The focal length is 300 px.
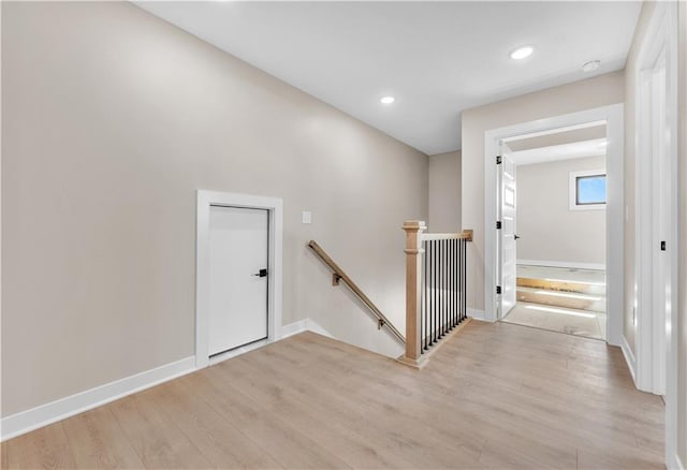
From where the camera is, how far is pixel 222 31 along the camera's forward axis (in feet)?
7.25

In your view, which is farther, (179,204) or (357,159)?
(357,159)

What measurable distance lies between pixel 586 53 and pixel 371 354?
2953 mm

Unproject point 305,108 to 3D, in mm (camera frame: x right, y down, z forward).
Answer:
(-397, -1314, 3141)

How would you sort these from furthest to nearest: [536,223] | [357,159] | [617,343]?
[536,223] → [357,159] → [617,343]

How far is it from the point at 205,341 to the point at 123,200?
1160 mm

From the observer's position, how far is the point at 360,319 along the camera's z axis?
3.80m

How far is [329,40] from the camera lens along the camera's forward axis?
7.50 feet

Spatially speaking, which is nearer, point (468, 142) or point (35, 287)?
point (35, 287)

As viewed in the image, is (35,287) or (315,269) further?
(315,269)

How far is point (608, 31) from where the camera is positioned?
2150 mm

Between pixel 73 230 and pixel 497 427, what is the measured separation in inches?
101

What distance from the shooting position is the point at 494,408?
1.73m

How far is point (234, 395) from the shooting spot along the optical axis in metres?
1.89

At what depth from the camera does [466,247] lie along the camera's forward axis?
3.55 meters

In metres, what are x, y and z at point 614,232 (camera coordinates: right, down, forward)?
(2.37, -0.02, 2.63)

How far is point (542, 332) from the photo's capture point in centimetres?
298

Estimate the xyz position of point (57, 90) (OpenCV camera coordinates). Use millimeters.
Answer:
(-1590, -802, 1676)

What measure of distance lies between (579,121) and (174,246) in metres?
3.66

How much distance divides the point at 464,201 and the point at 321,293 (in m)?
1.98

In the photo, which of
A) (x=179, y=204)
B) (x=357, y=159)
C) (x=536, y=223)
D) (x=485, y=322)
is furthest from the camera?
(x=536, y=223)

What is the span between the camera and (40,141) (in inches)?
63.9

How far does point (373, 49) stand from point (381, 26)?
0.27 m
